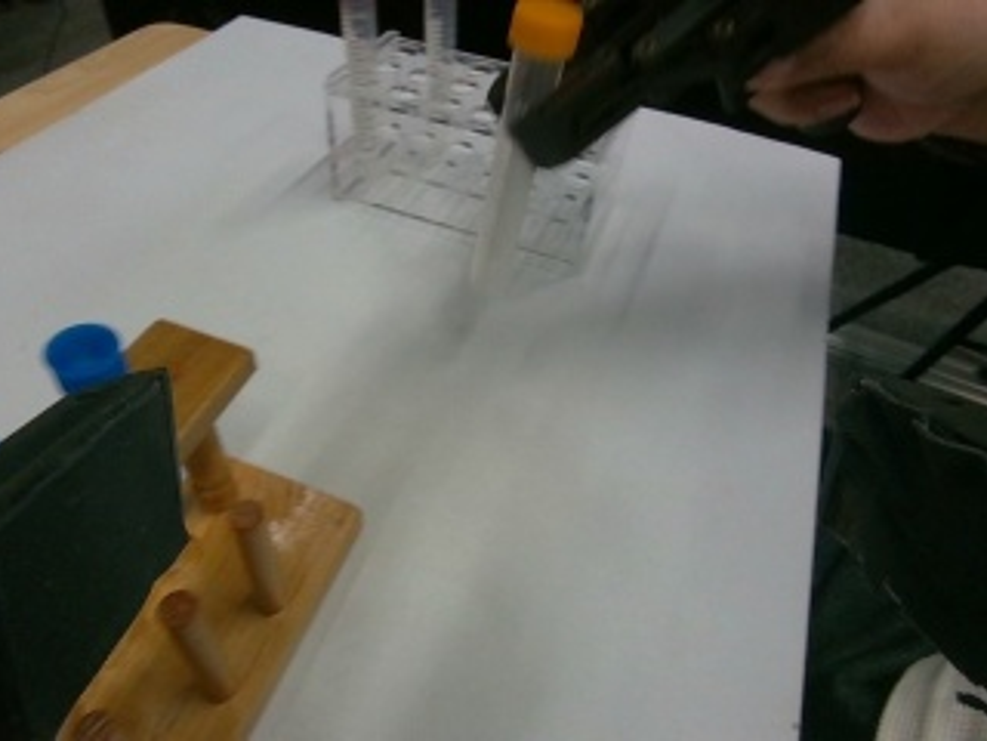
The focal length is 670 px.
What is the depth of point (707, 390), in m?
0.32
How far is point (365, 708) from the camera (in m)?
0.21
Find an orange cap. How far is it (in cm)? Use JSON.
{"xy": [553, 38], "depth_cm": 20.1}
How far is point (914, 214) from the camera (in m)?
1.21
